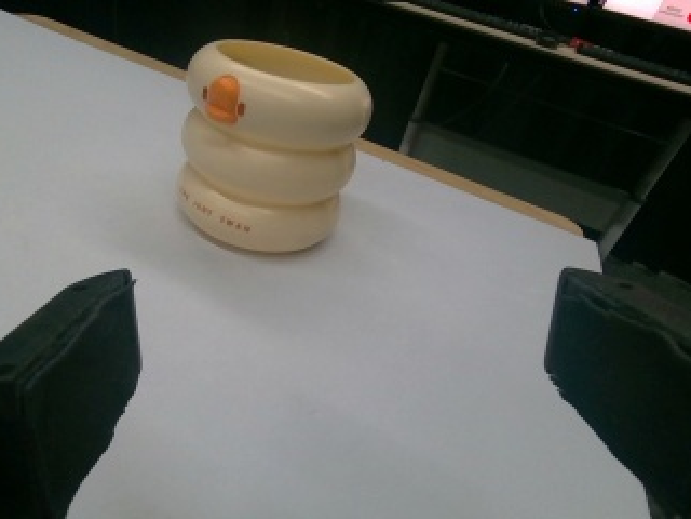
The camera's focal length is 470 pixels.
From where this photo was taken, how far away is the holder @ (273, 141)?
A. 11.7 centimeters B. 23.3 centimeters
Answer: B.
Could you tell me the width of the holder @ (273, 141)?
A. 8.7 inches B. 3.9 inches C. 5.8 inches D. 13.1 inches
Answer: B.
